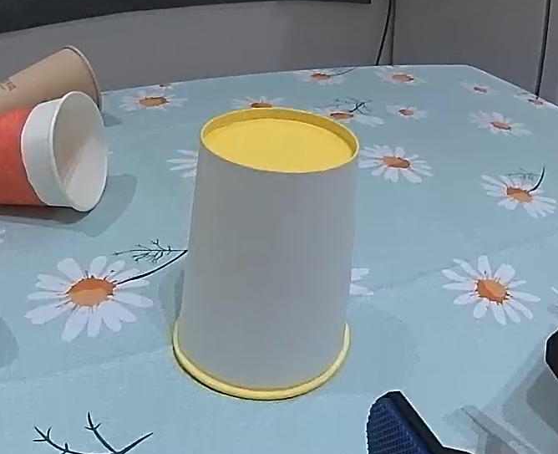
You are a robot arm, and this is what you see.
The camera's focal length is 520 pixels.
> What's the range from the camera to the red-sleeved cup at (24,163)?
Approximately 25.4 centimeters.
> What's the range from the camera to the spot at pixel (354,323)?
Approximately 23.1 centimeters.
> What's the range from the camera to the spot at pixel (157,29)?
Approximately 97.3 centimeters.
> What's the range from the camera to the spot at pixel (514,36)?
Approximately 87.8 centimeters.
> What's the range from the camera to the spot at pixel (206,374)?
Approximately 19.3 centimeters.
